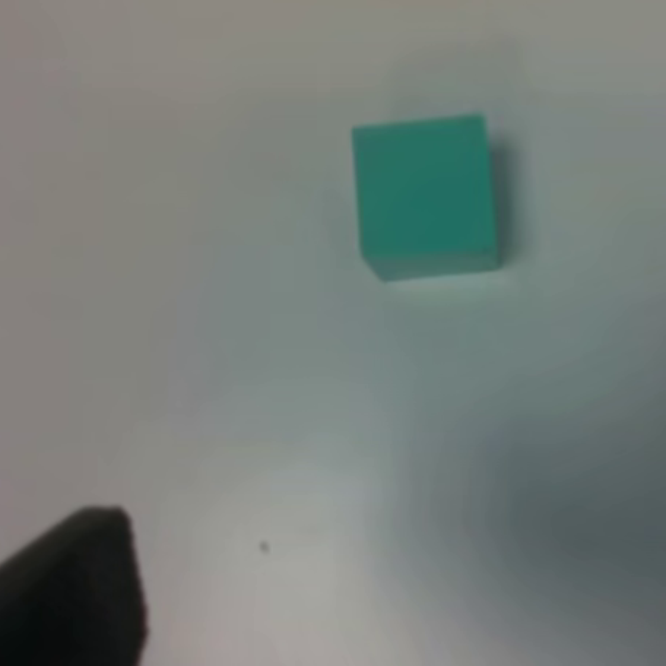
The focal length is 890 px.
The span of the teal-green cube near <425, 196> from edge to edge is four centimetres.
